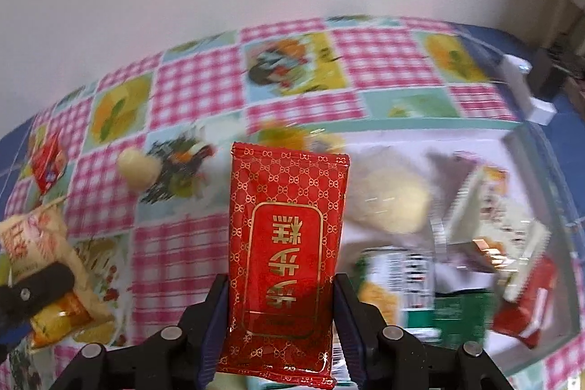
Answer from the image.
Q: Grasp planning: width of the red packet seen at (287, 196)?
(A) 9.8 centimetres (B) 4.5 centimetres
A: (B)
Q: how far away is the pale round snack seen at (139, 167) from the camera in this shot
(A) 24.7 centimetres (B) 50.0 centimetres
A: (A)
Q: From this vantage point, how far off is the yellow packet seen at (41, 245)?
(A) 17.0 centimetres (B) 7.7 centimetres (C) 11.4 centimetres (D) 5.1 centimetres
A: (C)
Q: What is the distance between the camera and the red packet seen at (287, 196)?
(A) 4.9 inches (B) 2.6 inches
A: (A)
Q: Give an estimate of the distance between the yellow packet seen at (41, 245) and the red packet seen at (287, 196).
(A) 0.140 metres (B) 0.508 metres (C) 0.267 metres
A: (A)
